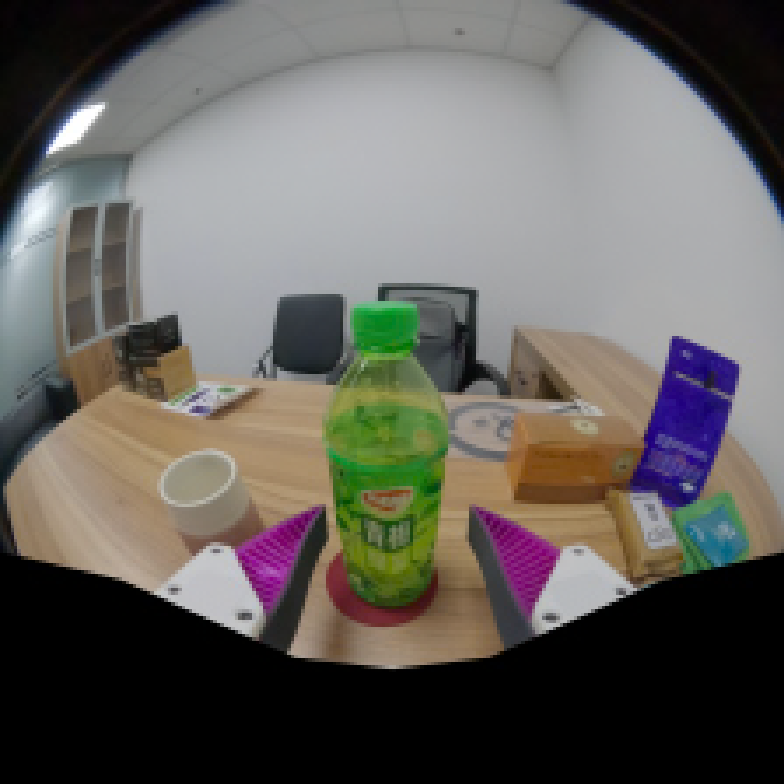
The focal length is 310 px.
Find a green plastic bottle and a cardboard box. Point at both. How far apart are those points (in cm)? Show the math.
Green plastic bottle: pixel (386, 421), depth: about 12.7 cm
Cardboard box: pixel (554, 460), depth: about 26.3 cm
Gap across the image: about 16.9 cm
Depth gap = 26.3 - 12.7 = 13.6 cm
Distance = sqrt(gap across the image^2 + depth gap^2) = sqrt(16.9^2 + 13.6^2) = 21.7 cm
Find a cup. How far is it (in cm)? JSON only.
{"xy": [215, 512], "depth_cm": 17.9}
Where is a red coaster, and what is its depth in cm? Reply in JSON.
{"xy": [337, 589], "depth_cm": 19.7}
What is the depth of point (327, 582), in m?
0.20
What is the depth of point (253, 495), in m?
0.29
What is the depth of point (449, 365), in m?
1.10
